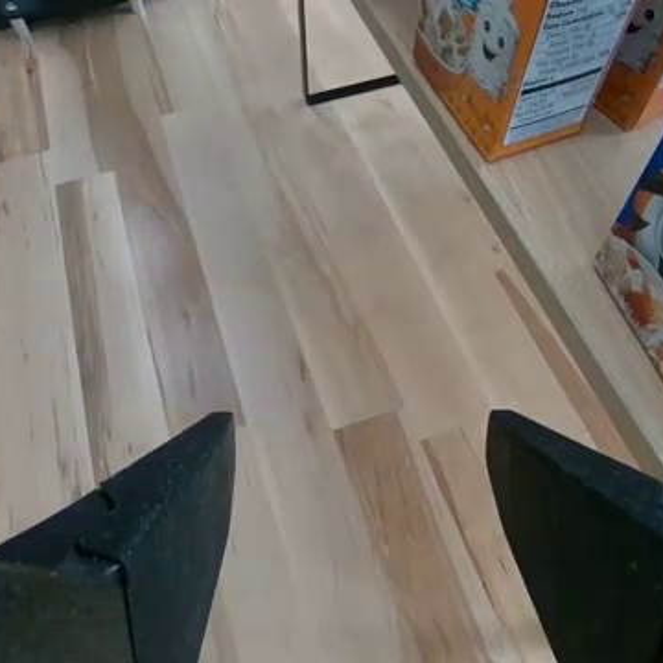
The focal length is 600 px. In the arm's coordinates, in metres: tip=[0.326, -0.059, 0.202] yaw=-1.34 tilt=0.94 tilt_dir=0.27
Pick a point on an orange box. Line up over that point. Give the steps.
Orange box: pixel (511, 54)
Spot straight below the gripper: (355, 614)
Gap right in the picture ≈ 0.055 m
Gap up in the picture ≈ 0.143 m
Picture right, in the arm's axes = (cos(yaw), sin(yaw)) = (cos(-1.34), sin(-1.34)) = (0.229, -0.973)
Picture up, in the arm's axes = (-sin(yaw), cos(yaw)) = (0.973, 0.229)
Move = gap right × picture right + gap up × picture up = 0.055 × (0.229, -0.973) + 0.143 × (0.973, 0.229) = (0.152, -0.021) m
Target = tip + move = (0.326, -0.059) + (0.152, -0.021) = (0.478, -0.080) m
Distance to move = √(0.152² + (-0.021)²) = 0.153 m
Lined up before the move (within 0.02 m)? 0.153 ≥ 0.02, so no
